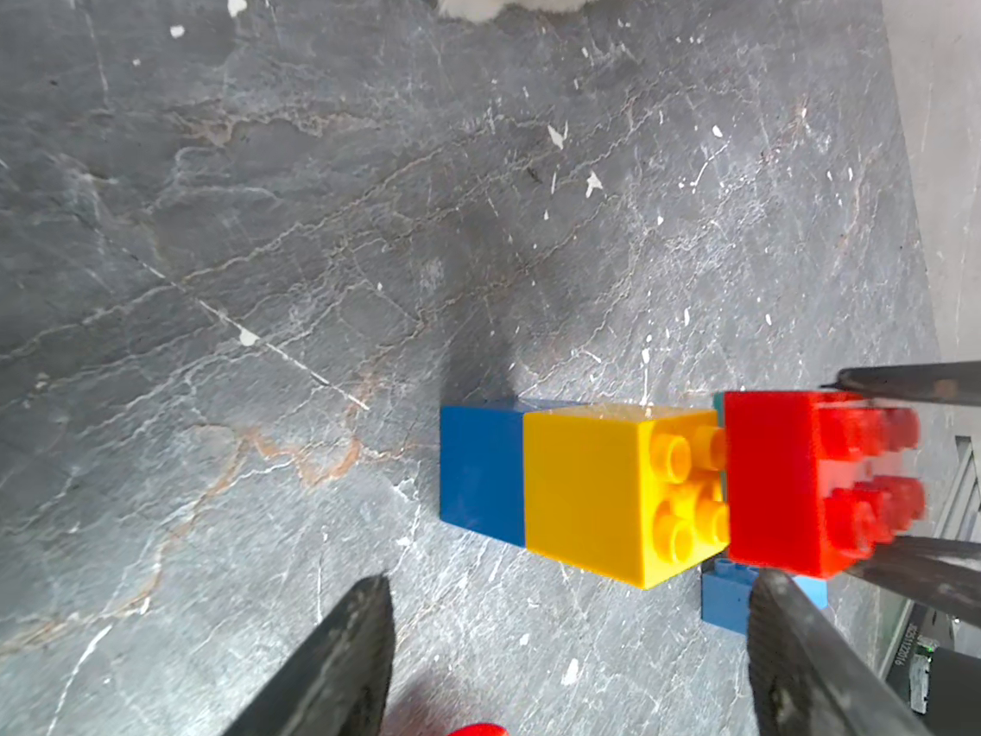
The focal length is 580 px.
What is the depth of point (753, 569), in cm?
25.4
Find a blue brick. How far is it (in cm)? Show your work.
Position in the image: (481, 472)
Edges: (467, 528), (511, 400)
Span in pixels = √((511 - 467)² + (528 - 400)²) = 135 px
Actual span ≈ 3.8 cm
Depth = focal length × actual span / span in pixels = 580 × 3.8 / 135 = 16.3 cm
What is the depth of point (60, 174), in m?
0.119
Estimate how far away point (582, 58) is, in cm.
23.9
